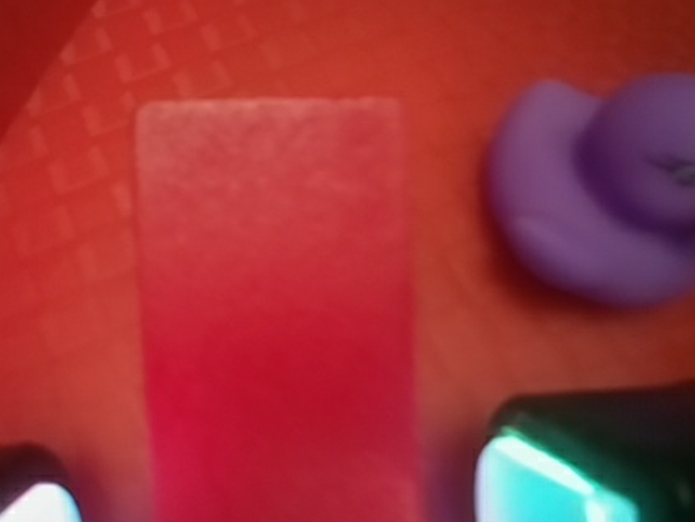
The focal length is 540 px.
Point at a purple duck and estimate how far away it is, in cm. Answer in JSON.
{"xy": [615, 192], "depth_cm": 6.7}
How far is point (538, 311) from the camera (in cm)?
8.2
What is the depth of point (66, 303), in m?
0.079
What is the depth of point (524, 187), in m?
0.075
